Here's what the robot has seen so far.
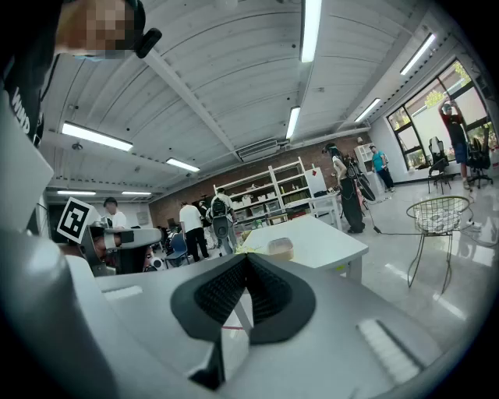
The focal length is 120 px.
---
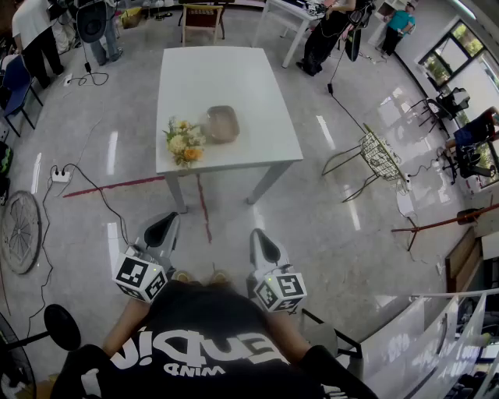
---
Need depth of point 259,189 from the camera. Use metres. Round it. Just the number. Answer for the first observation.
3.9
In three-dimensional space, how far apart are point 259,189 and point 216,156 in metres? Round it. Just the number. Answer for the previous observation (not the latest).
1.8
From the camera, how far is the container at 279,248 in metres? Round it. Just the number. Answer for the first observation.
0.5
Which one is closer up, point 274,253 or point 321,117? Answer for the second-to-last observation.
point 274,253
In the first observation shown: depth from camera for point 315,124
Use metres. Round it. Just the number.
3.1
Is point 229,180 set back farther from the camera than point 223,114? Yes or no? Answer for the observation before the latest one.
Yes
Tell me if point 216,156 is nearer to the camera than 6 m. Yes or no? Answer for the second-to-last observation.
Yes
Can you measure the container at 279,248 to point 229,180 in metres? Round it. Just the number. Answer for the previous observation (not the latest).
4.1
